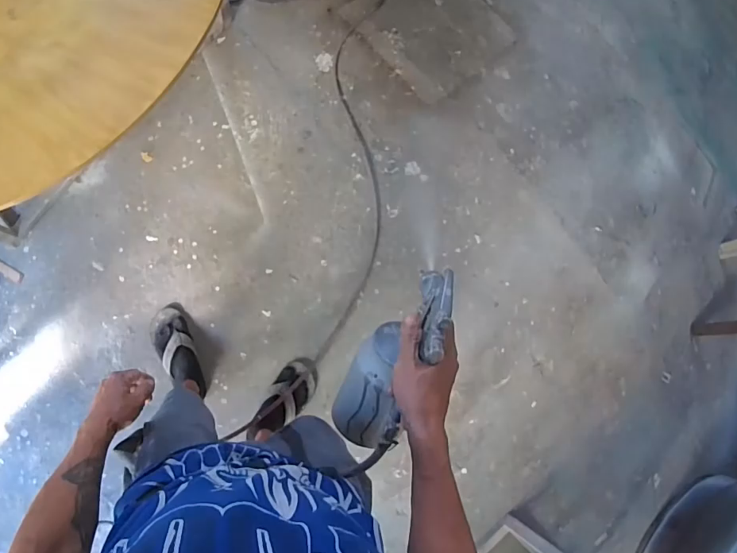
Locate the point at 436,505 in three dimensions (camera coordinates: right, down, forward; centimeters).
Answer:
(7.7, 22.2, 43.8)

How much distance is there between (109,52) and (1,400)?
42.65 inches

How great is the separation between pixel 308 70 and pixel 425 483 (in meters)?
1.249

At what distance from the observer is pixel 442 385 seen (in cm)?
48.2

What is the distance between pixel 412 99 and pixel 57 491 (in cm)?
138.0

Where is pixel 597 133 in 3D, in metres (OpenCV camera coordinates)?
(0.833, -0.462, 1.531)

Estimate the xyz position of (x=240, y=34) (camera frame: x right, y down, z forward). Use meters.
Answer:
(-0.367, -0.751, 1.337)

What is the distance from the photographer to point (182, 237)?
4.113 feet

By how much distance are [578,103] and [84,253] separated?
5.478 feet

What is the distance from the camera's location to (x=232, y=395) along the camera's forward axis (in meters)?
1.250

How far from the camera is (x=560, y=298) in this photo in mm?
1431

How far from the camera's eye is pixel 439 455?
454 millimetres

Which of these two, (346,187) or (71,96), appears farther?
(346,187)

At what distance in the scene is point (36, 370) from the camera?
1.146 metres

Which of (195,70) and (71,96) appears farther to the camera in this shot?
(195,70)

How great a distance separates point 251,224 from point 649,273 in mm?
1360

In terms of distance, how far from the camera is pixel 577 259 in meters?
1.467

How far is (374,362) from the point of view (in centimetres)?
58.0

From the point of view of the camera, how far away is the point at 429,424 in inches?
18.16

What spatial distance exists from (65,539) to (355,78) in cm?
138.7
